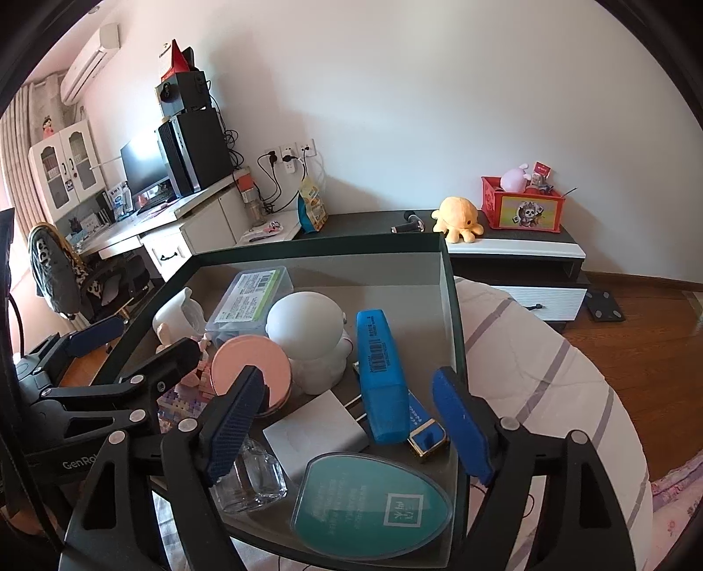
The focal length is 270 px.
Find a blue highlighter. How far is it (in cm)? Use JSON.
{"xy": [379, 374], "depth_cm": 14.7}
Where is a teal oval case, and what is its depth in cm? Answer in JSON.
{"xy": [369, 504], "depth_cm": 9.0}
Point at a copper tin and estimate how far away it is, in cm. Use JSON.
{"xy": [248, 351], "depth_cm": 13.9}
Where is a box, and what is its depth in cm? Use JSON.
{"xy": [317, 245], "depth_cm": 24.5}
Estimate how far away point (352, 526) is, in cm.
8.3
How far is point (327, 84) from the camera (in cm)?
85.3
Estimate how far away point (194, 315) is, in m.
0.232
